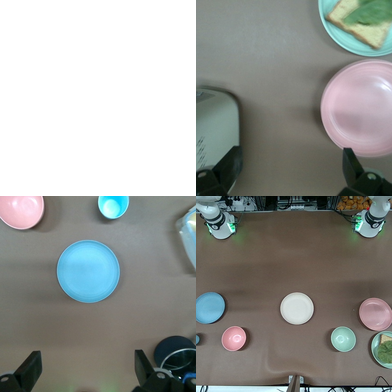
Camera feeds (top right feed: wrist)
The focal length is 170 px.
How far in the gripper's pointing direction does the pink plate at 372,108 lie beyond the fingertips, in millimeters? 202
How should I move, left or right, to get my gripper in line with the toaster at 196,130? left
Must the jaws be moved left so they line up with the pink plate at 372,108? No.
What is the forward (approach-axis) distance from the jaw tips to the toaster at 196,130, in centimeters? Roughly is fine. 8
